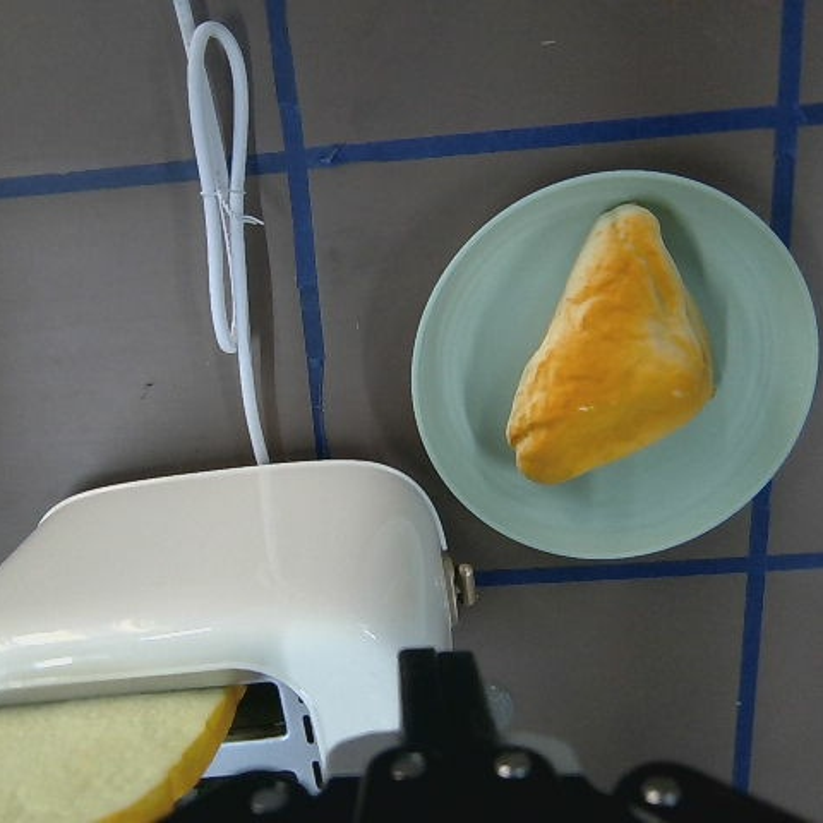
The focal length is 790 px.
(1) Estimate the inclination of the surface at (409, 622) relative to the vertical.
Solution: 7°
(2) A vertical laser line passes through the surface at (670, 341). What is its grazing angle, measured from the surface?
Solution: 60°
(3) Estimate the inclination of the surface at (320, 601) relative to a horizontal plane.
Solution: 80°
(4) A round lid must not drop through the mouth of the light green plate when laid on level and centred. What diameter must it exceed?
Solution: 19.1 cm
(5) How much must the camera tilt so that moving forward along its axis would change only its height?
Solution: 18°
